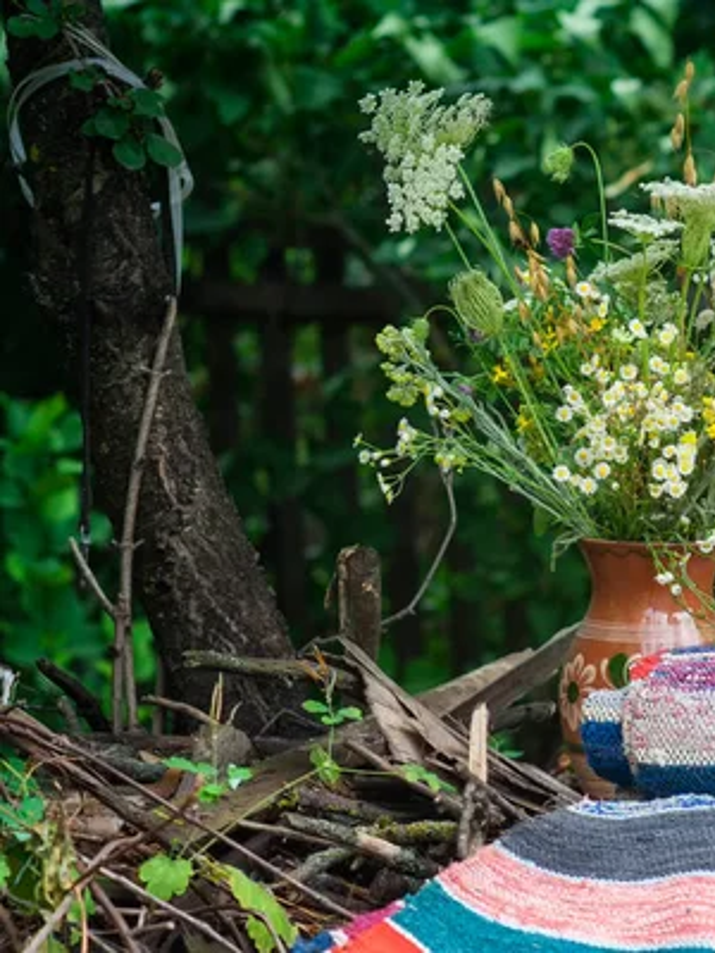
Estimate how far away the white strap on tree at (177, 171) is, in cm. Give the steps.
Edges: (8, 100), (183, 256)
Real span: about 18.6 cm
Span in pixels = sqrt((183 - 8)^2 + (256 - 100)^2) = 234 px
Focal length: about 3610 px
Distance from the camera = focal length * real span / span in pixels = 3610 * 18.6 / 234 = 286.9 cm
